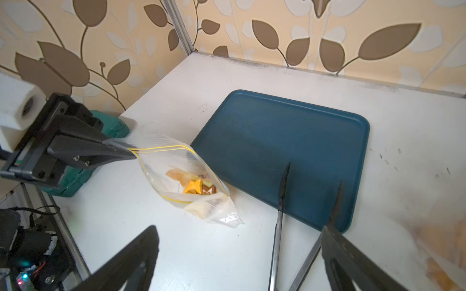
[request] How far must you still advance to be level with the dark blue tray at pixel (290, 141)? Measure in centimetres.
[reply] Approx. 28.9 cm.
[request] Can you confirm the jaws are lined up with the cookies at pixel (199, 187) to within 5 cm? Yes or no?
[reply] no
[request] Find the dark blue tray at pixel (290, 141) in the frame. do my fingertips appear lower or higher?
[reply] In the frame, the fingertips appear lower than the dark blue tray at pixel (290, 141).
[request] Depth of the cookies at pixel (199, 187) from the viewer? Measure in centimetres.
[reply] The cookies at pixel (199, 187) sit about 26.0 cm away.
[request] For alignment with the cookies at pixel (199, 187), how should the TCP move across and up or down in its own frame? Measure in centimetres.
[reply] In the gripper's frame, pointing the fingers straight at the cookies at pixel (199, 187) calls for a shift of 6.0 cm left and 8.8 cm down.
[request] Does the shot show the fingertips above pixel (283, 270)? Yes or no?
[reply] Yes.
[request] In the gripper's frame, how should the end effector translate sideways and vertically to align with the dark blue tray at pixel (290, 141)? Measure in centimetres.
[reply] The alignment correction needed for the dark blue tray at pixel (290, 141) in the gripper's own frame is 12.6 cm right and 8.3 cm down.
